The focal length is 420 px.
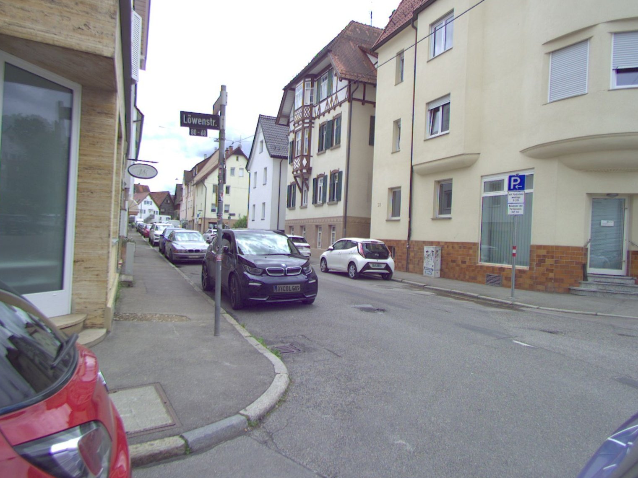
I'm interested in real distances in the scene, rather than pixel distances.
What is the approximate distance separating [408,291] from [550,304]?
3348 millimetres

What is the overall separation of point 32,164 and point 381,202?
54.8ft

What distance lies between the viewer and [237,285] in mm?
7978

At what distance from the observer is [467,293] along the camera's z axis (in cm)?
1261

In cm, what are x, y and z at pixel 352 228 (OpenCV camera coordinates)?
(185, -59, 2367)

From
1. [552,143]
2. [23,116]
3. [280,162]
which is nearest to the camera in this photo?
[23,116]

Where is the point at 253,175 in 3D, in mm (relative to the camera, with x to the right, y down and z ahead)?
(-6315, -5878, 39353)

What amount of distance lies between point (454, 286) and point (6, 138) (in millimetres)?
12081

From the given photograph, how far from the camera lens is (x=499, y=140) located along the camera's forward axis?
14.0 metres

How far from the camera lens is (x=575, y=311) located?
983 cm

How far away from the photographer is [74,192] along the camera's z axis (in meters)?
5.14

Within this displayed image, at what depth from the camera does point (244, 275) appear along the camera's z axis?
26.0 feet

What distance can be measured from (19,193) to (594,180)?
13.2 meters

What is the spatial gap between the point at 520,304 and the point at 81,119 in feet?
33.7

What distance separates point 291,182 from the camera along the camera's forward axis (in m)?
30.7

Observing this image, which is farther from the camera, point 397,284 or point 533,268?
point 397,284

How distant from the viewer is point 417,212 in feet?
57.9

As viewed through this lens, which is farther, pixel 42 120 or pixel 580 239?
pixel 580 239

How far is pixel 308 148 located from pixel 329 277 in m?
14.7

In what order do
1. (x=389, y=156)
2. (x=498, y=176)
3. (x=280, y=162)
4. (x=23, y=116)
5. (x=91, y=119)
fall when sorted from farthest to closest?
1. (x=280, y=162)
2. (x=389, y=156)
3. (x=498, y=176)
4. (x=91, y=119)
5. (x=23, y=116)

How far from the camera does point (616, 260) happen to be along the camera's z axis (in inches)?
481

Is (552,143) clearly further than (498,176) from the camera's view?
No

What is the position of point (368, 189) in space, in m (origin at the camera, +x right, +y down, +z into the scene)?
(2.77, -2.75, 24.06)
